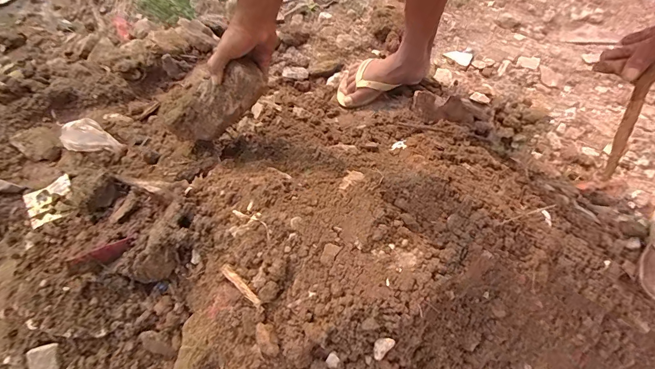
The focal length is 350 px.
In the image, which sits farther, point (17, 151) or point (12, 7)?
point (12, 7)

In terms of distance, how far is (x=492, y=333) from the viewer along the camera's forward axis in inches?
19.78

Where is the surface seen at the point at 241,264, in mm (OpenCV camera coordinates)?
(-114, 106, 467)

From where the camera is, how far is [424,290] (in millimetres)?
426

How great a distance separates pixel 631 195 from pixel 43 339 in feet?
3.59

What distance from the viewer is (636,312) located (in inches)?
22.45

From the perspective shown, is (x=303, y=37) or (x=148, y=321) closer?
(x=148, y=321)

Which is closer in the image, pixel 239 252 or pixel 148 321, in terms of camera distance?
pixel 239 252

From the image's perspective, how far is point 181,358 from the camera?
48.9 centimetres

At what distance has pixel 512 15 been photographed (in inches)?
41.34

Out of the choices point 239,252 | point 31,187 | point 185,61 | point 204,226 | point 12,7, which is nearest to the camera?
point 239,252

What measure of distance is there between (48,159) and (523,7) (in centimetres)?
131.0

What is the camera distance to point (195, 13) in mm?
1130

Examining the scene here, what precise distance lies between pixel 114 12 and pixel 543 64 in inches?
52.63

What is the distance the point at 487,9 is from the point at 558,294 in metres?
0.90

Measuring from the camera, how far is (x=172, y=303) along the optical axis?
1.781ft

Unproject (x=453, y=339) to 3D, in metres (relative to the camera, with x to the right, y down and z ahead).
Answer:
(0.172, 0.213, 0.487)

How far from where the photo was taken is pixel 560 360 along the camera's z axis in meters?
0.54

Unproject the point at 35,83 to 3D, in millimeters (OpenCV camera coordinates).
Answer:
(-654, -225, 780)

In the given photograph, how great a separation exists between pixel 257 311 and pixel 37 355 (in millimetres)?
379

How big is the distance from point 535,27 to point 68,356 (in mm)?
1316

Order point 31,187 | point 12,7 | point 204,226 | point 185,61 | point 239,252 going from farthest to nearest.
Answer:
point 12,7 > point 185,61 > point 31,187 > point 204,226 > point 239,252

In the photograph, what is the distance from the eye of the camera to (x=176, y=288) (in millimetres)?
544
